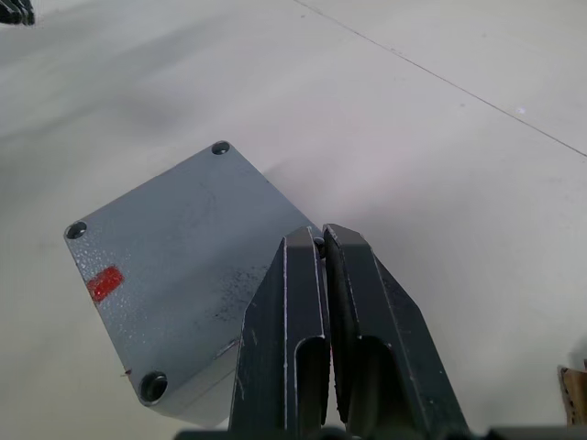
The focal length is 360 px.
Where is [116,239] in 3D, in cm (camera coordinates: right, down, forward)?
(-6.2, 0.8, 12.7)

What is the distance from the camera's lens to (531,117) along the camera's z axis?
207 millimetres

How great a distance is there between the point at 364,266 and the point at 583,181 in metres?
0.167

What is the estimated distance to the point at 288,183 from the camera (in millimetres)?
194

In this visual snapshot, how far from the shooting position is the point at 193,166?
145mm

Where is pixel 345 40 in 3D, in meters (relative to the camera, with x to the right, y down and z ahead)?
(0.042, -0.138, 0.278)

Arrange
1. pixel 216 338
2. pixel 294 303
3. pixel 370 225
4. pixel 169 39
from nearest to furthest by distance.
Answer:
pixel 294 303, pixel 216 338, pixel 370 225, pixel 169 39

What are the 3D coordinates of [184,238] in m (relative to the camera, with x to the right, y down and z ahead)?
(-0.037, 0.007, 0.124)

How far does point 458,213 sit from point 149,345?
0.144 m

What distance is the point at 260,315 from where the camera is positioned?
2.66 inches

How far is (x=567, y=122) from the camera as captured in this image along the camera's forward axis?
0.661ft

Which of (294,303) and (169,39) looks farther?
(169,39)

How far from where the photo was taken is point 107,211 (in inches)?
5.34

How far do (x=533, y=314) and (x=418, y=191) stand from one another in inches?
2.89

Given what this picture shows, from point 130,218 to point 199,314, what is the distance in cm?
5.0

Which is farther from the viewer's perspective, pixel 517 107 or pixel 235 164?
pixel 517 107

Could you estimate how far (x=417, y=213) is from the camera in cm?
17.3

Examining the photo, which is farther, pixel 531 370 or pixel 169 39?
pixel 169 39

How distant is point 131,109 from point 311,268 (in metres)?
0.226

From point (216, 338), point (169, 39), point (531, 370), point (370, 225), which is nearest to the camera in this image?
point (216, 338)

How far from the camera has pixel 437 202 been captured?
0.578 feet

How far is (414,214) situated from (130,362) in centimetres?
13.4

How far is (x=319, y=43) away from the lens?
28.0 cm
